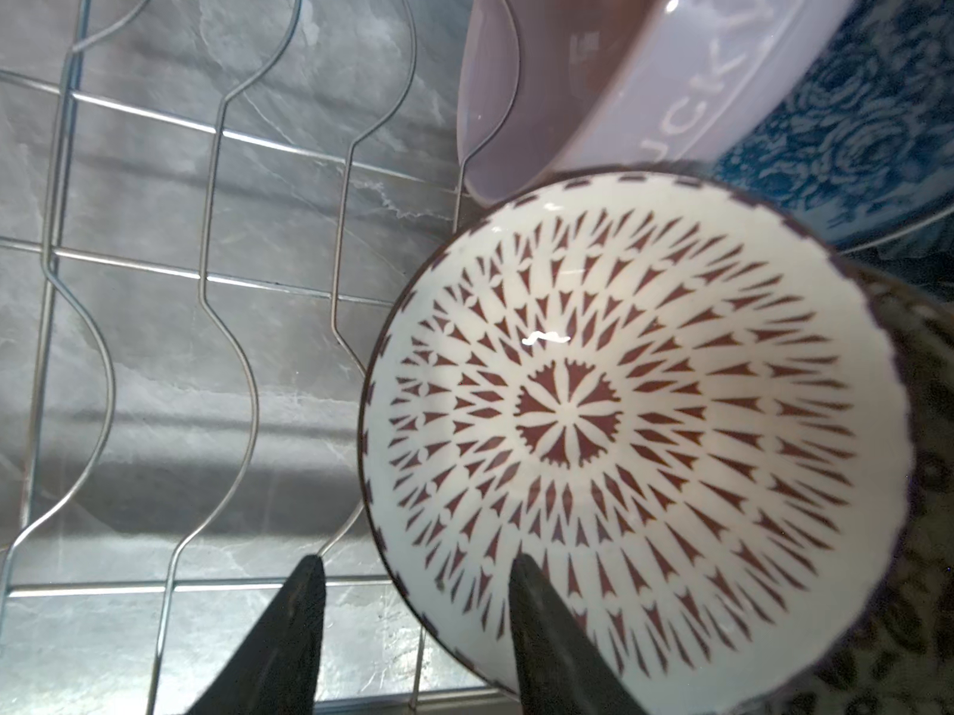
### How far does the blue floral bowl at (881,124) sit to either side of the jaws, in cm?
For the fingers to line up with the blue floral bowl at (881,124), the hand should shift 15.8 cm right.

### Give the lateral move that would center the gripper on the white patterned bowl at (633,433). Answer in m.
Relative to the jaws, the side-to-side position of the white patterned bowl at (633,433) is 0.067 m right.

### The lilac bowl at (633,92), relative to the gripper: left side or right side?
To reach the lilac bowl at (633,92), the hand has to go right.

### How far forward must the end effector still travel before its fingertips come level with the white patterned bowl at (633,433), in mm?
The remaining forward travel before the fingers are even with the white patterned bowl at (633,433) is 40 mm.

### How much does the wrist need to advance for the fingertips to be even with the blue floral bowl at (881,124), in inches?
The remaining forward travel before the fingers are even with the blue floral bowl at (881,124) is 3.7 in.

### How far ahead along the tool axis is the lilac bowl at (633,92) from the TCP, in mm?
The remaining forward travel before the fingers are even with the lilac bowl at (633,92) is 25 mm.

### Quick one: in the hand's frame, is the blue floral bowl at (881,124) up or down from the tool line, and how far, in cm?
The TCP, moving up or down in the gripper frame to center on the blue floral bowl at (881,124), needs to go 9.1 cm up.

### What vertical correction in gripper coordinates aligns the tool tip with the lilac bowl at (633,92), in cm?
For the arm to point straight at the lilac bowl at (633,92), its up/down shift in the gripper frame is 9.4 cm up.

